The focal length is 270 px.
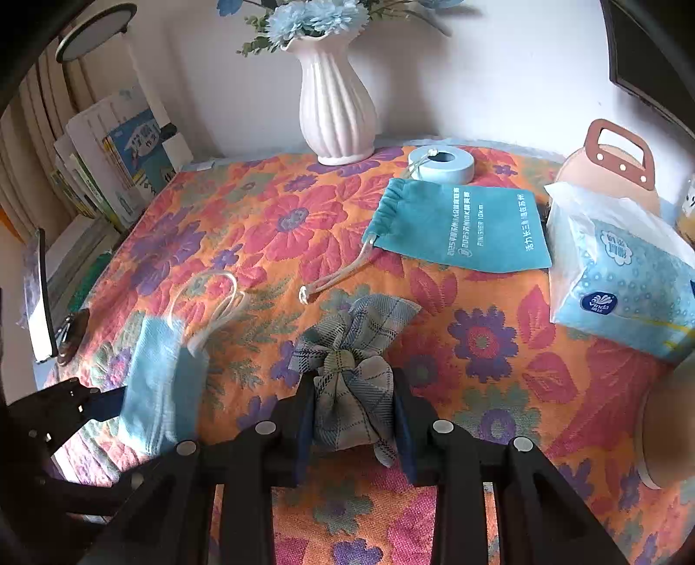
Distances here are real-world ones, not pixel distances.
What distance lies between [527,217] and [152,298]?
13.15 inches

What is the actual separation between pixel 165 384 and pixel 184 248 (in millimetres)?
189

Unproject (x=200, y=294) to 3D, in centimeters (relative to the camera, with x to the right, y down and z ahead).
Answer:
(-12.5, -1.1, 19.9)

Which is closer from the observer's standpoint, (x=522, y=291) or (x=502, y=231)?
(x=522, y=291)

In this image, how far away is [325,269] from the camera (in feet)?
0.609

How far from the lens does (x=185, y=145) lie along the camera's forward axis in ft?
1.291

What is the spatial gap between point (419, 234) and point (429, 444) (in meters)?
0.147

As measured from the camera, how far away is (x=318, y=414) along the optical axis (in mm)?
101

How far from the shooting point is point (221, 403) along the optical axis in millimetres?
136

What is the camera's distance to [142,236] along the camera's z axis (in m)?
0.318

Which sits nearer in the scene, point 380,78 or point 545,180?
point 545,180

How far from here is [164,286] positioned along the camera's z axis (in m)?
0.220

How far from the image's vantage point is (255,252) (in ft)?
0.708

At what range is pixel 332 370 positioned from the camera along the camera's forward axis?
112 mm

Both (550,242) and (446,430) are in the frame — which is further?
(550,242)

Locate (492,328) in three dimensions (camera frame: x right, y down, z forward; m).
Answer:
(0.079, 0.012, 0.134)

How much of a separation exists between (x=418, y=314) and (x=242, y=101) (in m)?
0.485

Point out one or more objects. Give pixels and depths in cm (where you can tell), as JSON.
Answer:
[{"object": "books", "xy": [126, 157]}, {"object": "blue tape roll", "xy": [441, 163], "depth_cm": 22.1}, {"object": "teal drawstring bag", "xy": [461, 226], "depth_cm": 17.9}, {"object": "plaid pouch", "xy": [352, 370], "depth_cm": 11.2}, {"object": "tissue pack", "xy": [617, 278]}, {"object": "white vase", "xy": [337, 100], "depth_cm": 22.6}]
